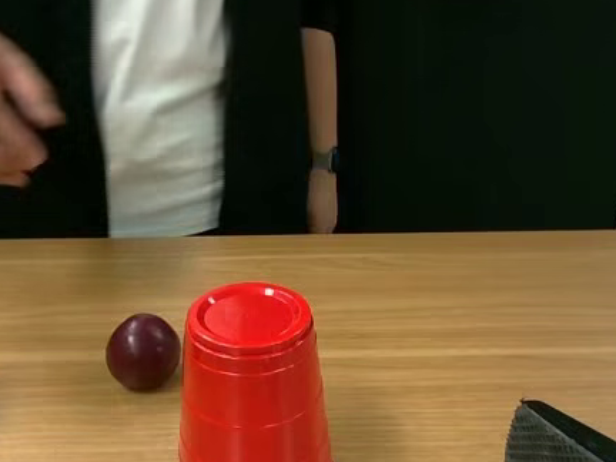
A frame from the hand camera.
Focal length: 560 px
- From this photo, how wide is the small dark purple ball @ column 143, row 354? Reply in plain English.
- Maybe 5.2 centimetres.
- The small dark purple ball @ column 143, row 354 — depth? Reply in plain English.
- Around 37.4 centimetres.
